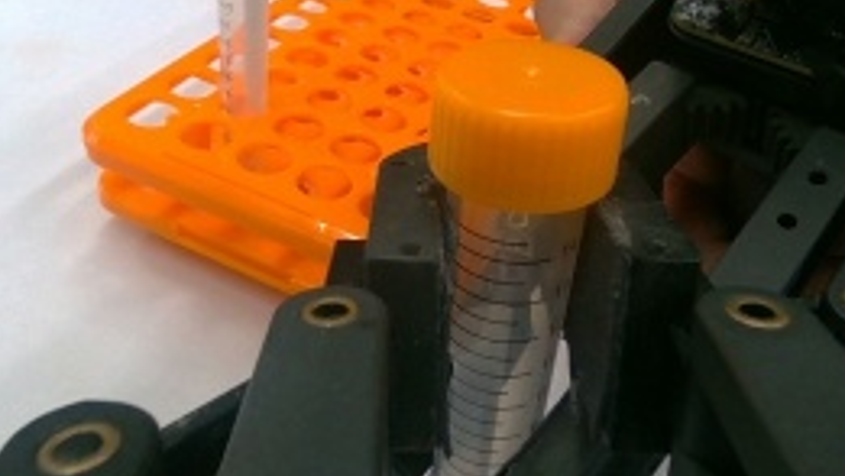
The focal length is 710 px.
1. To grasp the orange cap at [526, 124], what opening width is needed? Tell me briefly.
About 22 mm, judging by the image.
